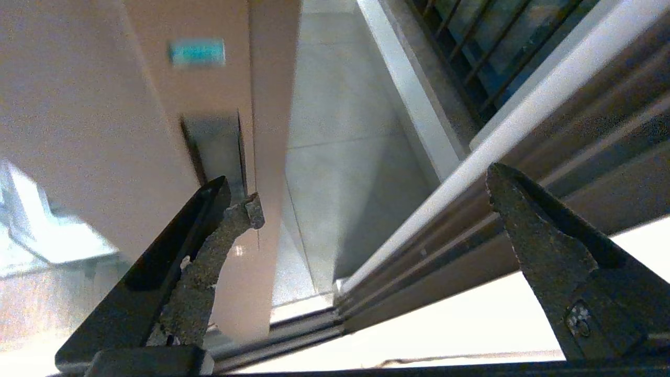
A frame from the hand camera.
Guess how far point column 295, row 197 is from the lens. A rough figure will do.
1.28 m
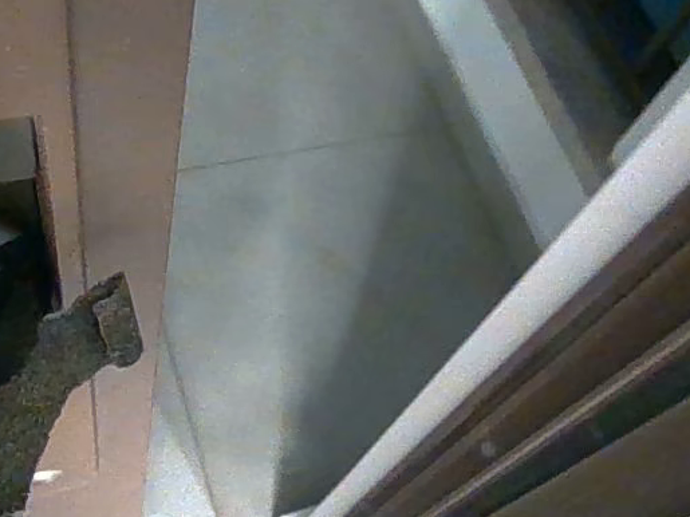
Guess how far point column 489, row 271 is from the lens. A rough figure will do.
1.41 m
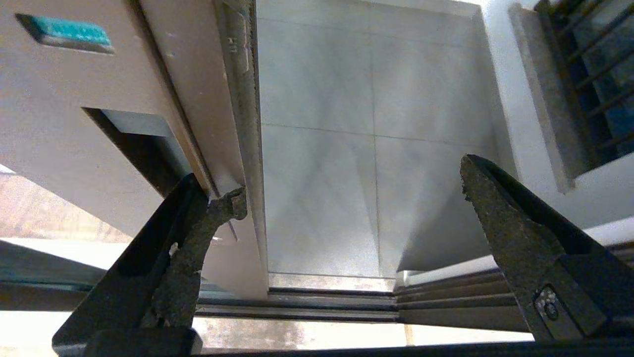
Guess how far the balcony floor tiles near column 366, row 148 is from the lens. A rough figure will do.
1.32 m
